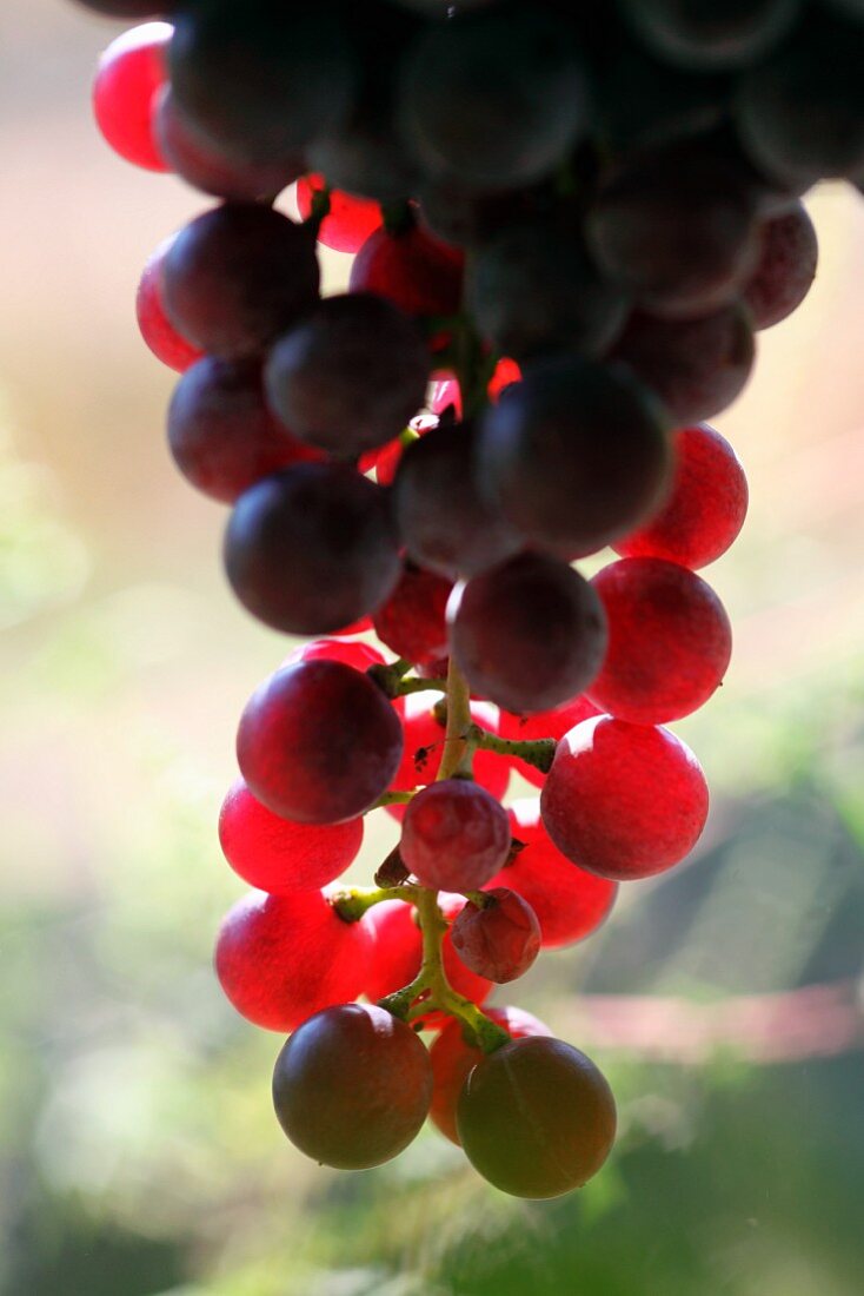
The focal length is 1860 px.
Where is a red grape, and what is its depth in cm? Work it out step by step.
Pixel: (352, 1086)
Opposite edges: (326, 1164), (377, 1009)
Size in pixels = √((377 − 326)² + (1164 − 1009)²) = 163 px
Real size ≈ 1.8 cm
Distance from the camera = focal length × real size / size in pixels = 1860 × 1.8 / 163 = 20.5 cm
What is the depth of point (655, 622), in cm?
19.6
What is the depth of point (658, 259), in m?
0.156
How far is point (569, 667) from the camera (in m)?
0.172
